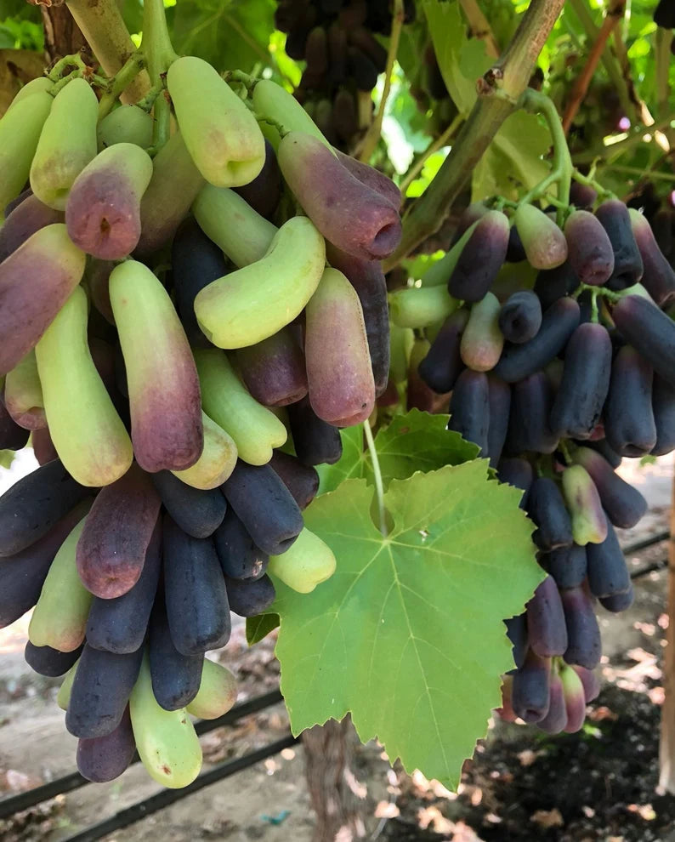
(1) 0.1 m wide hole, the grape leaf at <409, 615> pass or not
Solution: yes
(2) Tell me the distance between the camera and the grape leaf at <409, 615>.
Solution: That's 0.310 m.
(3) What is the true 3D distance from the elongated grape at <156, 371> to the grape leaf at <409, 615>?
Solution: I'd say 0.120 m.
